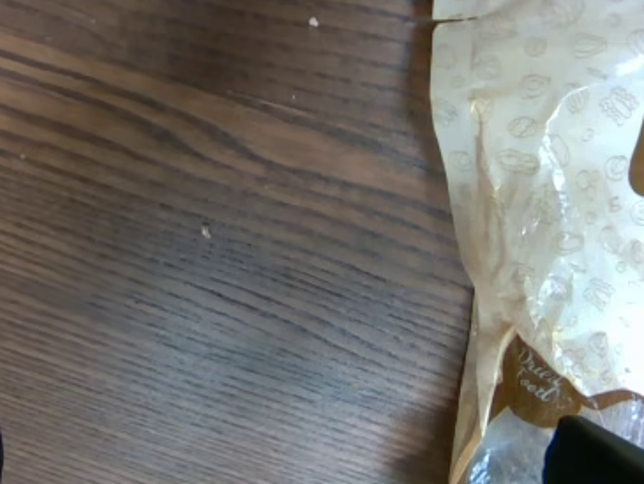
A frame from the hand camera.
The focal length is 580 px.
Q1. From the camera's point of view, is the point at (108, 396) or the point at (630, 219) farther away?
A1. The point at (108, 396)

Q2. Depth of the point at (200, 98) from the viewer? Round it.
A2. 0.15 m

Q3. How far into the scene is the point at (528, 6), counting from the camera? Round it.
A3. 0.12 m

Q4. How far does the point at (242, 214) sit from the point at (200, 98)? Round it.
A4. 0.03 m

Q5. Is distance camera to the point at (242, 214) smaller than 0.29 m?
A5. Yep

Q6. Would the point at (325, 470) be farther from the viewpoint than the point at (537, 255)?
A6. Yep

